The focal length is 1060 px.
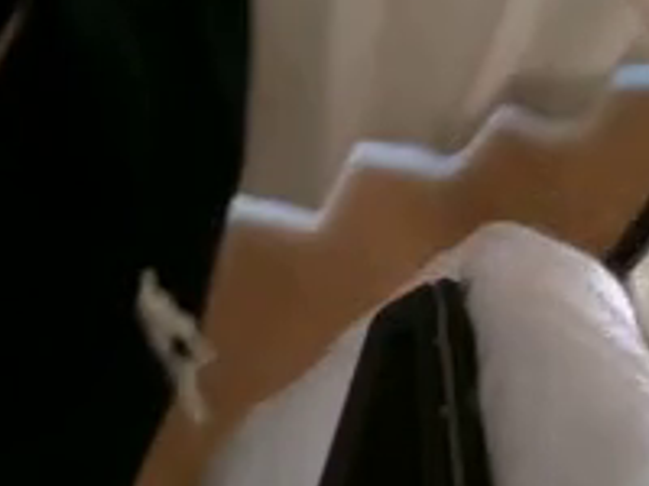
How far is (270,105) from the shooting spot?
1.206 meters

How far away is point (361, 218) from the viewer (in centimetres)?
146.8

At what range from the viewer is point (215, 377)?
1350 mm

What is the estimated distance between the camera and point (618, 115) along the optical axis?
62.10 inches

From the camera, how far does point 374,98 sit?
1365mm

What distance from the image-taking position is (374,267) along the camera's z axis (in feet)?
4.714

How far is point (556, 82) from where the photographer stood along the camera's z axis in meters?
1.476

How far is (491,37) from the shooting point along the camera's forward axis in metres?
1.247
